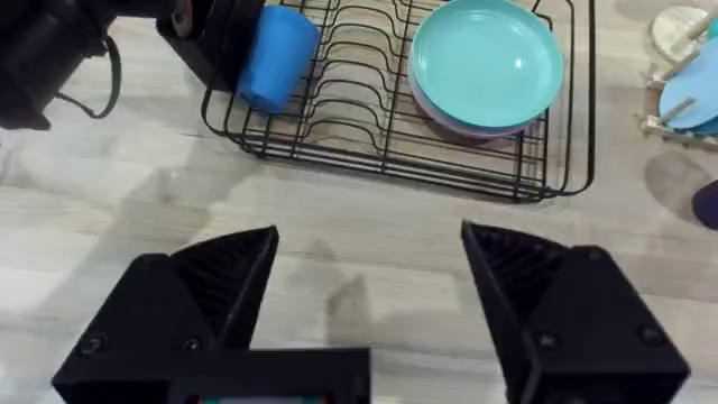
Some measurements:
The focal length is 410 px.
(1) How far from the camera would you say the point at (424, 248) is? No need to be exact. Tell me briefly.
Solution: It's roughly 473mm from the lens.
(2) Estimate the camera's range to the point at (307, 110). No need to be exact. Tell me briefly.
Solution: 520mm, roughly.
(3) What depth would a depth sensor at the camera report for the point at (31, 102)? No need to be exact. Tell me briefly.
Solution: 242mm, roughly.
